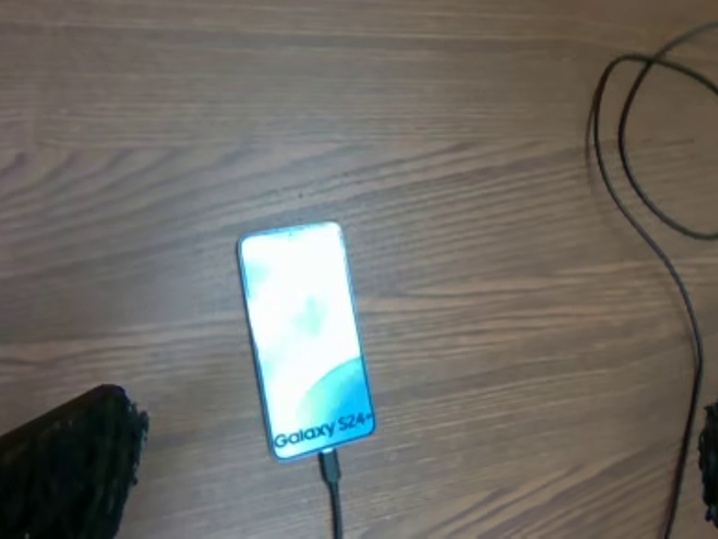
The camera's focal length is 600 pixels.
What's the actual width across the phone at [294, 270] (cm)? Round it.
About 8cm.
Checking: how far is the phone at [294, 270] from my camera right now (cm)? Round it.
About 43cm from the camera.
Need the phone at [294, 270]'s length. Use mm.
It's about 157mm long.
